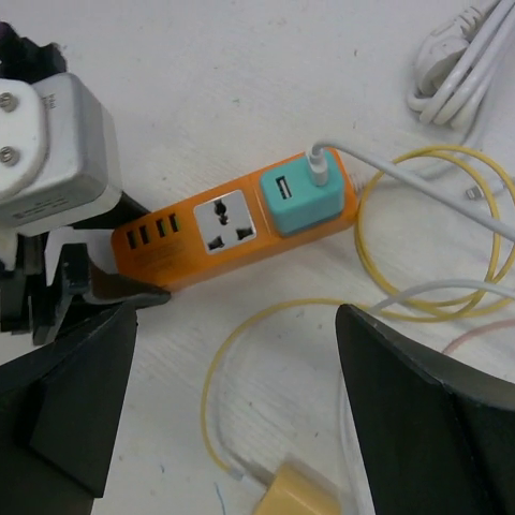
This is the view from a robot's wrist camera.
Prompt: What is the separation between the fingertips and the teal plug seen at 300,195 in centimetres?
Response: 8.9 cm

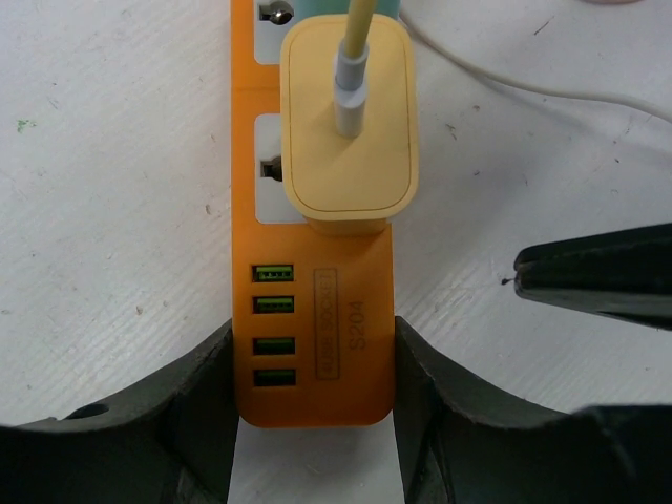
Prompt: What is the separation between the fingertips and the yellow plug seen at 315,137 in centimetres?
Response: 8.0 cm

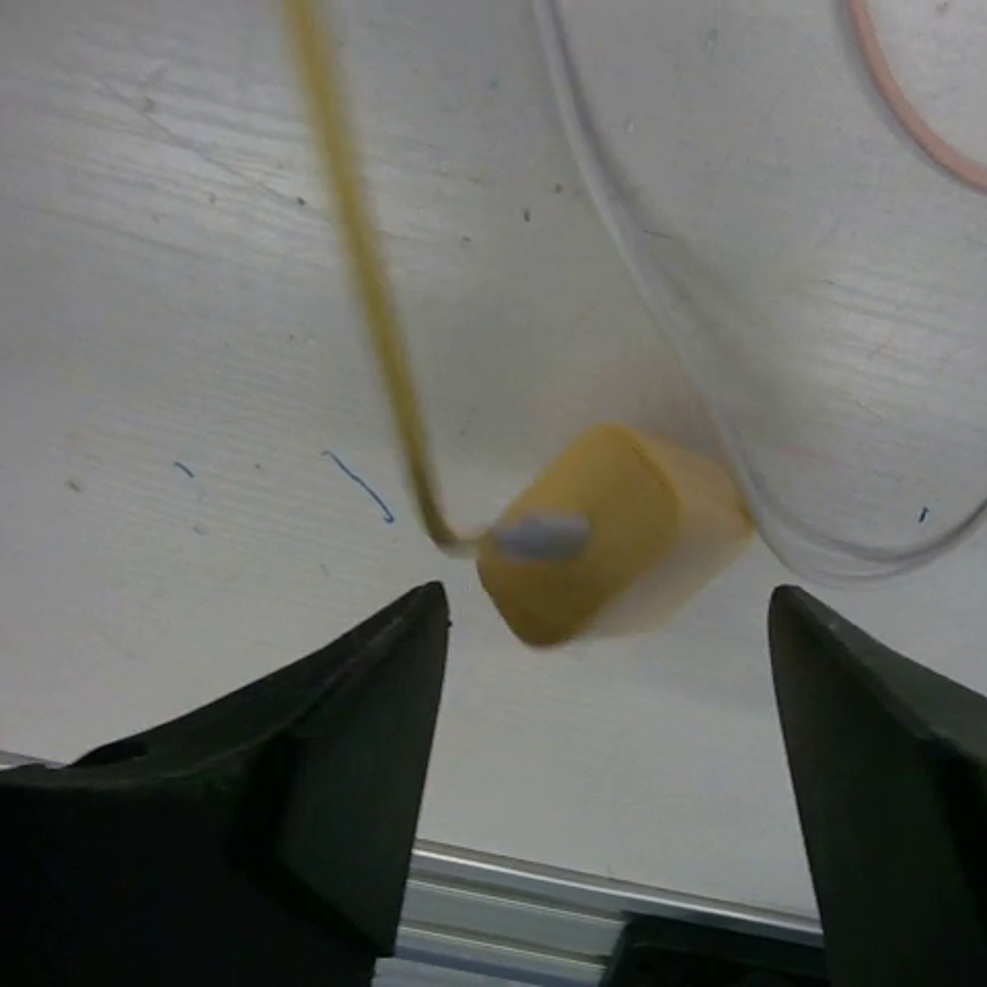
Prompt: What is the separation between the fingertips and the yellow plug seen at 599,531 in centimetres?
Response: 1.9 cm

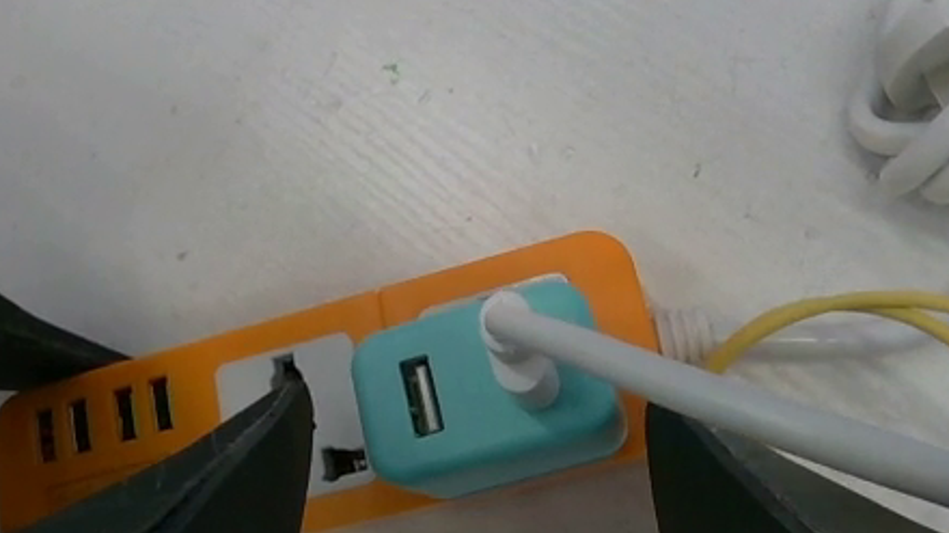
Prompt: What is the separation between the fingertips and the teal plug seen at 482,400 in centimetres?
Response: 1.7 cm

